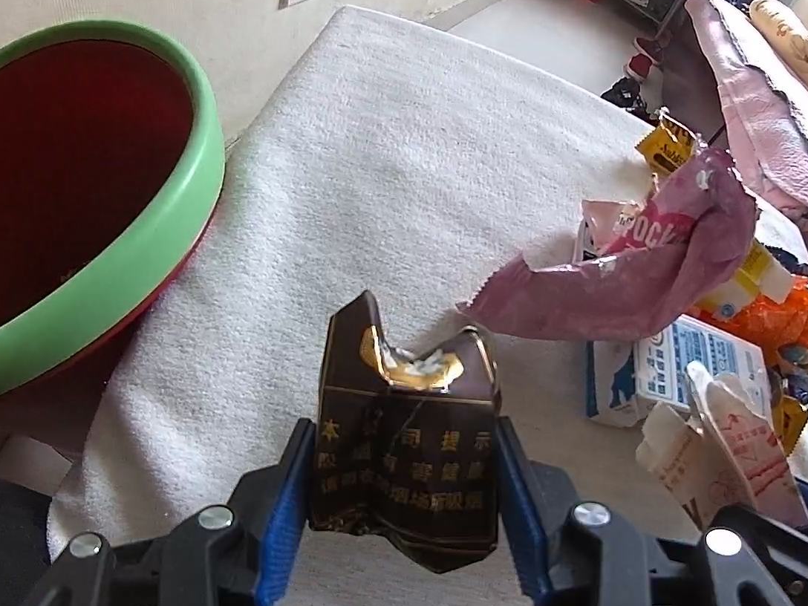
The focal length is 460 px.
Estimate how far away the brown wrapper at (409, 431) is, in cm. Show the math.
Real size ≈ 4.0 cm
Edge pixels: (318, 424), (492, 439)
Apparent size = √((492 − 318)² + (439 − 424)²) = 175 px
Distance = focal length × real size / apparent size = 460 × 4.0 / 175 = 10.5 cm
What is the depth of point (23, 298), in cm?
29.3
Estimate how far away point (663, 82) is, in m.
1.391
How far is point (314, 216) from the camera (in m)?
0.211
